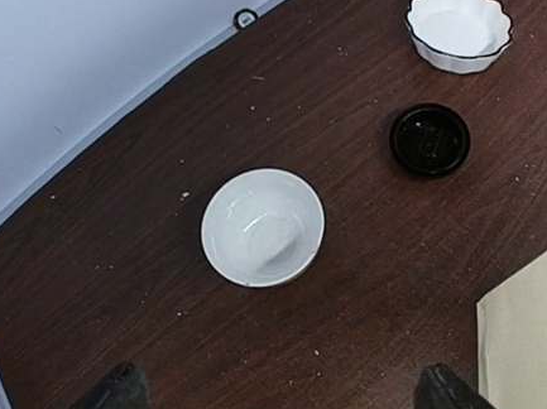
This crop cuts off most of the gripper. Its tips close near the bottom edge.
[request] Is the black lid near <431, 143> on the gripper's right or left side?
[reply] right
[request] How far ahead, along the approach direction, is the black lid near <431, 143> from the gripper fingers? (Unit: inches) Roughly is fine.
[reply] 14
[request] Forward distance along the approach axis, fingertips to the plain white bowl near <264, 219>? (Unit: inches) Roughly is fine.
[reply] 12
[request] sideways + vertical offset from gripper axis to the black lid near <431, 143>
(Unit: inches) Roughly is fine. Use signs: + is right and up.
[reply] (7, -3)
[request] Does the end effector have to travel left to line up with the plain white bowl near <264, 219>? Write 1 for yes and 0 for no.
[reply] 1
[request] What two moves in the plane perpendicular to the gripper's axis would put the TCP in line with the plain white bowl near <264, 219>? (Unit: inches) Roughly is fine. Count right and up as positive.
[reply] (-1, -6)
